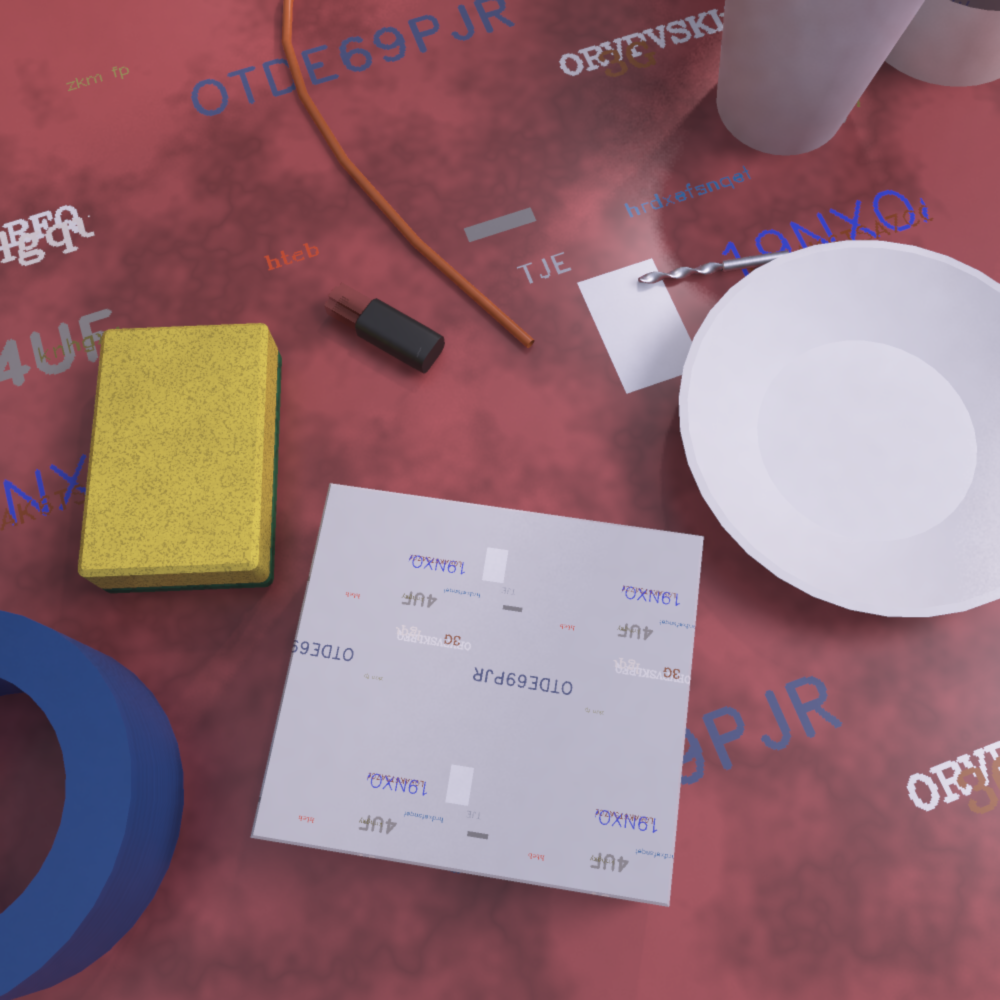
I'd like the distance from the camera to the sponge at 183,460. Answer in cm. Tell me briefly. Answer: Estimated at 34.1 centimeters.
I'd like the distance from the camera to the plate at 855,425. Answer in cm. Tell me briefly. Answer: Estimated at 36.5 centimeters.
I'd like the distance from the camera to the box at 488,694. Answer in cm. Tell me briefly. Answer: Estimated at 29.6 centimeters.
I'd like the distance from the camera to the surface at 918,377. Answer in cm. Tell me briefly. Answer: Estimated at 37.1 centimeters.
I'd like the distance from the camera to the surface at 755,335. Answer in cm. Tell me briefly. Answer: Estimated at 36.8 centimeters.
I'd like the distance from the camera to the surface at 531,993. Answer in cm. Tell me briefly. Answer: Estimated at 30.9 centimeters.
I'd like the distance from the camera to the surface at 901,60. Answer in cm. Answer in a sentence. Answer: I'd estimate 41.7 centimeters.
How far apart are the surface at 184,519 and the box at 488,694 in real space, point to point, in cm? Answer in a sentence. Answer: I get 11.9 centimeters.
